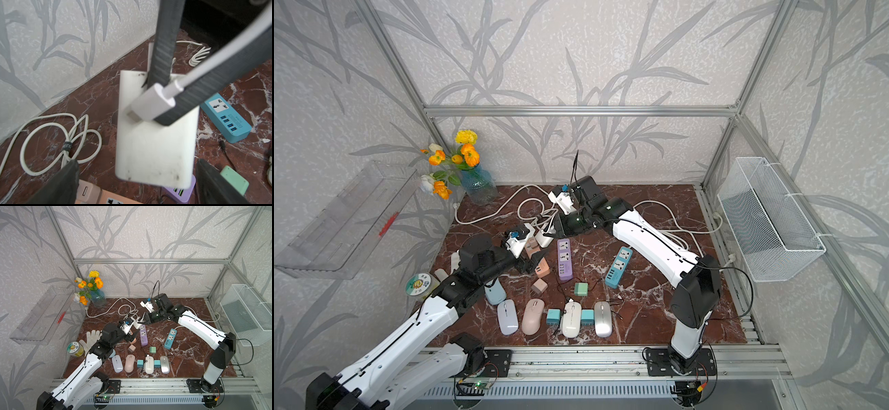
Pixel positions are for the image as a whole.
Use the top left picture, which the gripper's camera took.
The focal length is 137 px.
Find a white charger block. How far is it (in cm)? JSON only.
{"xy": [154, 146], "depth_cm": 7.5}
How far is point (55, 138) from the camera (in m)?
0.413
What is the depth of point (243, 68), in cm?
5.4
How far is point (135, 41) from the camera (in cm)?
72.0
